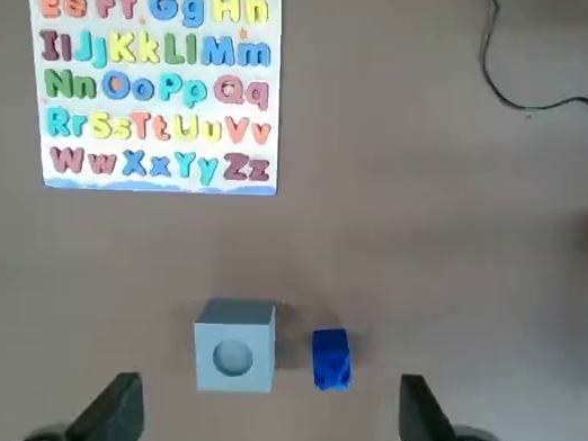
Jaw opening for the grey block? approximately 0.095 meters
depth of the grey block approximately 0.534 meters
